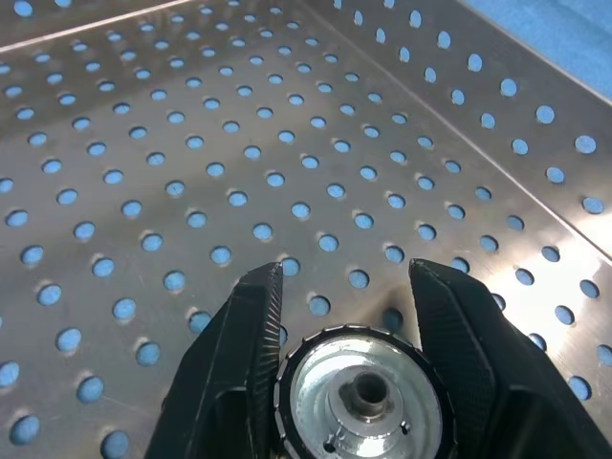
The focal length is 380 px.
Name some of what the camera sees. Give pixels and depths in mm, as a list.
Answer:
- roller (362, 394): 72 mm

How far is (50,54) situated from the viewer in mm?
173

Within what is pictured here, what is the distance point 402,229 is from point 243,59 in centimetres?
11.3

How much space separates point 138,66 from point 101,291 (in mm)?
111

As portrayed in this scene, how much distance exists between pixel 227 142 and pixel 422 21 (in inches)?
4.06

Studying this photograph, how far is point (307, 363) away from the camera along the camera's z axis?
0.269 ft

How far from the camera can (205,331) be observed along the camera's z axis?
0.07 m

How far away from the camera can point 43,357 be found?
10.6 centimetres

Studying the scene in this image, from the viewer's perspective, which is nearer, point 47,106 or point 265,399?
point 265,399

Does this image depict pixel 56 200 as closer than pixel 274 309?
No

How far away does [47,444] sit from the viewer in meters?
0.09

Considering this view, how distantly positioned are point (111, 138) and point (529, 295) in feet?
0.54

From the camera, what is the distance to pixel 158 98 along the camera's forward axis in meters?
0.17

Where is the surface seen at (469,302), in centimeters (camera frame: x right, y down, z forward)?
(3.3, 1.5, 7.3)

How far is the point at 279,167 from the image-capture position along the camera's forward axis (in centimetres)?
15.0

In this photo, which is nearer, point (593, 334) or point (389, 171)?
point (593, 334)

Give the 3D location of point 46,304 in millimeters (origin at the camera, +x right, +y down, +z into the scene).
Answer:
(-77, 24, 115)

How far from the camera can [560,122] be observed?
0.14 metres
